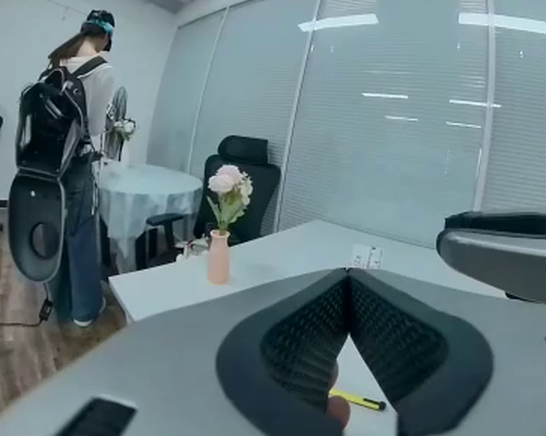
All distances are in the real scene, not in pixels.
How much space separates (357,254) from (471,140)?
2.642 feet

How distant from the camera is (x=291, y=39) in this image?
134.3 cm

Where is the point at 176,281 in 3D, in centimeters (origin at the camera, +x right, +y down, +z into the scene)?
(-25.5, 17.2, 63.7)

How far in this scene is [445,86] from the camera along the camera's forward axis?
0.761 metres

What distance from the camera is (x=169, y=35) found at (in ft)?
8.708

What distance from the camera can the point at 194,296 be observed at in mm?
590

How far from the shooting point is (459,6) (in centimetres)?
58.1

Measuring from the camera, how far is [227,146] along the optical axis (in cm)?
157.3

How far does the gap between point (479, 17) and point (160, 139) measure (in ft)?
10.990

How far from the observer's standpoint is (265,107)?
1557 mm

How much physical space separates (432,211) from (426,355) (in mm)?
1136

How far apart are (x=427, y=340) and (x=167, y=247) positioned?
1639 mm

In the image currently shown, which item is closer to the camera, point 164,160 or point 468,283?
point 468,283

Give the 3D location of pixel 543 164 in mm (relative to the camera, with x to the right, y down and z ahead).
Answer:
(1189, -152, 537)

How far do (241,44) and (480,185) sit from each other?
2130 mm

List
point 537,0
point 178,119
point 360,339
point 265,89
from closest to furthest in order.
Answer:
1. point 360,339
2. point 537,0
3. point 265,89
4. point 178,119

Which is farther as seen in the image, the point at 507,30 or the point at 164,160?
the point at 164,160

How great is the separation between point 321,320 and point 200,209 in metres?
1.619

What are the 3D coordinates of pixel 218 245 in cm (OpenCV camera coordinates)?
(-14.2, 7.4, 64.1)

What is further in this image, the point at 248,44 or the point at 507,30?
the point at 248,44

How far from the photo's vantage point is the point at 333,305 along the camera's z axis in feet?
0.325

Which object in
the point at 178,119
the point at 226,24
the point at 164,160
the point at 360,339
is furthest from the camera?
the point at 164,160

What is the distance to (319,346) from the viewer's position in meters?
0.092
